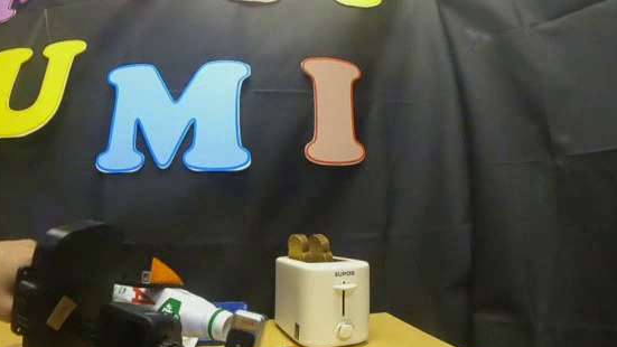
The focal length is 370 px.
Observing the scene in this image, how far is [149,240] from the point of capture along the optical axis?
709 millimetres

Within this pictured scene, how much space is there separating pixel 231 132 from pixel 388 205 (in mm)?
415

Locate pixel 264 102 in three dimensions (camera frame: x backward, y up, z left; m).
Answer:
(-0.831, 0.194, 0.101)

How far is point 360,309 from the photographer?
20.83 inches

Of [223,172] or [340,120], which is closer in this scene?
[223,172]

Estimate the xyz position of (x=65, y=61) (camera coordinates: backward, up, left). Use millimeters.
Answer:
(-744, 362, 634)

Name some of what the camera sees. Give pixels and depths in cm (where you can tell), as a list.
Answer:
- bottle [177,308]
- cream-coloured toaster [323,300]: 52.0 cm

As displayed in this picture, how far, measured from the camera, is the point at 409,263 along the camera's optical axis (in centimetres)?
77.5

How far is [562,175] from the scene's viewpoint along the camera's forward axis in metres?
0.544

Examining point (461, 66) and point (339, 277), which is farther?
point (461, 66)

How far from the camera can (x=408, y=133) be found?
2.822 feet

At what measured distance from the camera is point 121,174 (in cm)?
72.0

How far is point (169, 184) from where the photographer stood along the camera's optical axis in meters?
0.740

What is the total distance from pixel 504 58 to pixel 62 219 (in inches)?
43.87

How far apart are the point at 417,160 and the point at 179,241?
0.590m

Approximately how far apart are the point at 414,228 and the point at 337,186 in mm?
214

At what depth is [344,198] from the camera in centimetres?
82.3

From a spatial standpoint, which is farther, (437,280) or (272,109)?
(272,109)
